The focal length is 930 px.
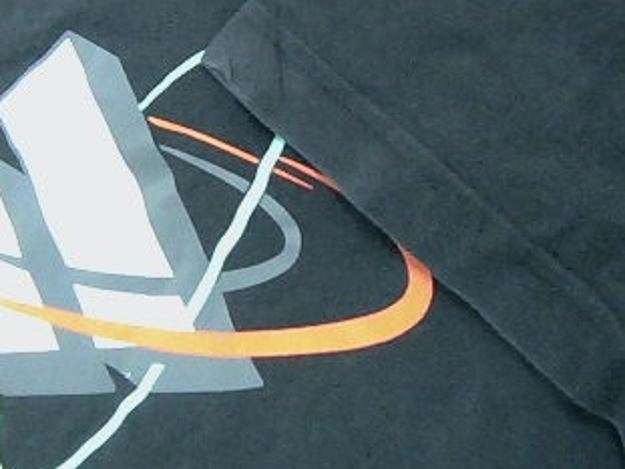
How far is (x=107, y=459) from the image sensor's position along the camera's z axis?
29.2cm

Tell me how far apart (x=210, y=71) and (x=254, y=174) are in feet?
0.12

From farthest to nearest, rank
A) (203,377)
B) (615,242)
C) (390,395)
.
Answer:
(203,377) → (390,395) → (615,242)

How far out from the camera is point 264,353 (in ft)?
0.89

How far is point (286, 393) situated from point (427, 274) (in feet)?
0.17

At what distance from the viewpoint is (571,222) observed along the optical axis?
0.756 ft

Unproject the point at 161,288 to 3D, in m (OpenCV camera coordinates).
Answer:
(-0.046, 0.016, 0.286)

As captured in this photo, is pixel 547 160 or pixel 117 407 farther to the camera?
pixel 117 407

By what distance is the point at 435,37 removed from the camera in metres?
0.25

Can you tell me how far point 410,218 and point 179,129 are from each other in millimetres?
80

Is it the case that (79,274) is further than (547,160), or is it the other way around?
(79,274)

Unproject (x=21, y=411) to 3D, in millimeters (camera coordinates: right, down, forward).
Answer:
(-93, 56, 306)

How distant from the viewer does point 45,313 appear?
0.996 ft

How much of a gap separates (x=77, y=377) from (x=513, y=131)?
0.16 meters

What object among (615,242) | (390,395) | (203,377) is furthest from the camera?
(203,377)

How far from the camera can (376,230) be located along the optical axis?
0.26 m

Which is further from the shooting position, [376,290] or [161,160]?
[161,160]

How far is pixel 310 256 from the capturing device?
0.27 metres

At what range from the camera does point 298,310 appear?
0.27 metres

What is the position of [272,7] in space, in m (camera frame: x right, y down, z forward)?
(-0.012, -0.067, 0.270)

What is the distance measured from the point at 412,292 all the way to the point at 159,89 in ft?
0.34

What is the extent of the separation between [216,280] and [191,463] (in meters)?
0.05

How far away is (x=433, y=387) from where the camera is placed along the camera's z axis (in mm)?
251
